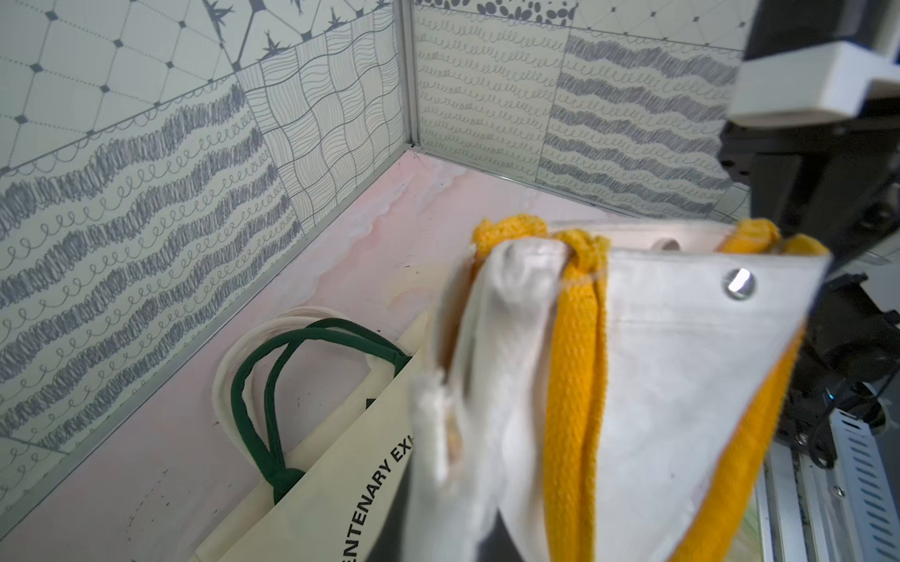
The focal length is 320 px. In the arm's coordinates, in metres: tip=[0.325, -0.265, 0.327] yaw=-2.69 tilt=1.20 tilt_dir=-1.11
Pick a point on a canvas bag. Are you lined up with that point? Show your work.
Canvas bag: at (692, 348)
Spot straight below the gripper: (453, 539)
Offset right in the picture: about 0.078 m
Offset up in the picture: about 0.022 m
Picture right, in the arm's axes = (cos(yaw), sin(yaw)) = (cos(-2.69), sin(-2.69)) = (-0.900, -0.436)
Picture up, in the arm's axes = (-sin(yaw), cos(yaw)) = (0.436, -0.900)
Move = offset right * picture right + offset up * picture up = 0.078 * (-0.900, -0.436) + 0.022 * (0.436, -0.900) = (-0.061, -0.054) m
New position = tip + move = (0.325, -0.265) + (-0.061, -0.054) = (0.264, -0.319) m
Length of the move = sqrt((-0.061)^2 + (-0.054)^2) = 0.081 m
Lined up (within 0.02 m)? 0.081 >= 0.02, so no
